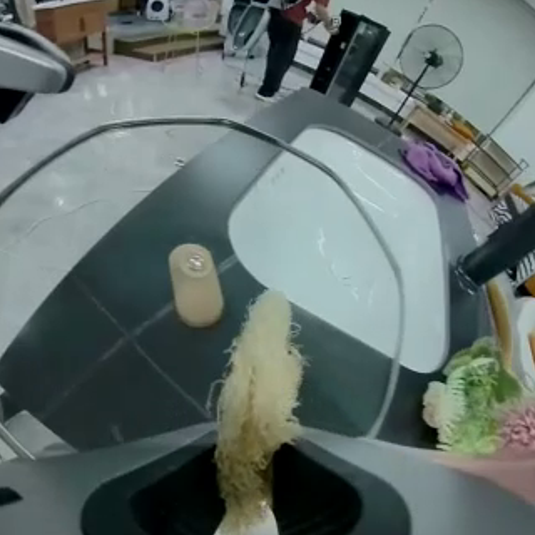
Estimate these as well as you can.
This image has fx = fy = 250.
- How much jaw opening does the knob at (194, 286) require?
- 3.6 cm
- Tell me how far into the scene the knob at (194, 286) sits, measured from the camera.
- 18.4 cm
